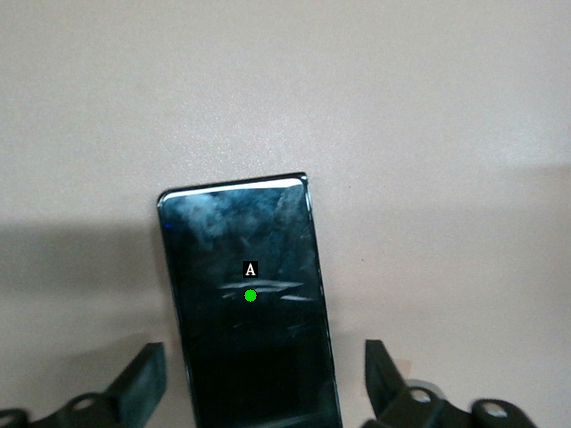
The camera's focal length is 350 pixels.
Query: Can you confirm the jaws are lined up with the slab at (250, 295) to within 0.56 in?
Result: No
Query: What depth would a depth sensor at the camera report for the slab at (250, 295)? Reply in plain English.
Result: Somewhere near 6.5 in.
